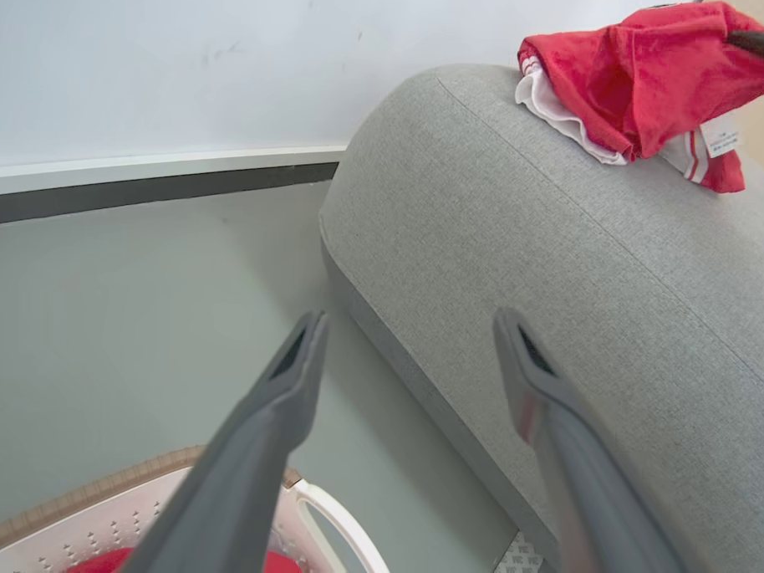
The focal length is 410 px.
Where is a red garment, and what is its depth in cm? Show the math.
Location: (648, 76)
Endpoints: (655, 8), (684, 132)
Apparent size = sqrt((684 - 655)^2 + (132 - 8)^2) = 127 px
Actual size ≈ 10.4 cm
Depth = focal length * actual size / apparent size = 410 * 10.4 / 127 = 33.6 cm
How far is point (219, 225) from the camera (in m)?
0.573
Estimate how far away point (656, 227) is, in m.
0.313
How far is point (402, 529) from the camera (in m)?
0.415
